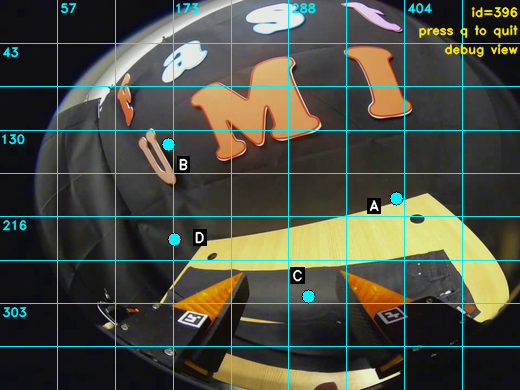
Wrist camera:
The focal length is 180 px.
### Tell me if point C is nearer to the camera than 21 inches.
yes

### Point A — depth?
about 20.8 inches

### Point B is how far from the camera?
about 23.8 inches

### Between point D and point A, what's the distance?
about 41.6 inches

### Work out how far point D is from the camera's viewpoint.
about 31.8 inches

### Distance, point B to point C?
about 29.5 inches

